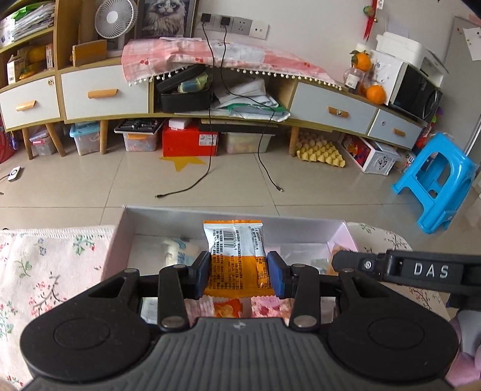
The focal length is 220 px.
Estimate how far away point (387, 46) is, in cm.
73.9
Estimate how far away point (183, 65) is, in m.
0.65
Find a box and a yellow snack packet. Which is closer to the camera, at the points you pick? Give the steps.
Box: pixel (189, 141), depth: about 86.3 cm
Yellow snack packet: pixel (237, 273), depth: about 14.3 cm
Compare the depths: 14.3 < 86.3
Closer to the camera: yellow snack packet
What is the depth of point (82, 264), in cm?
18.9
